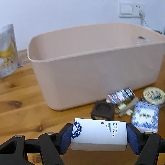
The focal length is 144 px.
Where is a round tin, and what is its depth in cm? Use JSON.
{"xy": [153, 95], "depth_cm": 28.5}
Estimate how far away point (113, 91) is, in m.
0.29
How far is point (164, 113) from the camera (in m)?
0.27
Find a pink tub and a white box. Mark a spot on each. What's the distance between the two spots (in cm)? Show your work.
Pink tub: pixel (98, 62), depth ≈ 22.8 cm
White box: pixel (100, 132), depth ≈ 14.2 cm
Gap in the image plane ≈ 8.9 cm
Depth gap = 22.8 - 14.2 = 8.6 cm
Total distance = √(gap in the image plane² + depth gap²) = √(8.9² + 8.6²) = 12.4 cm
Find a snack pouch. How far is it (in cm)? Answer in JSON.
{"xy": [3, 50], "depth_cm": 36.7}
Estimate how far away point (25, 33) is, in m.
0.55
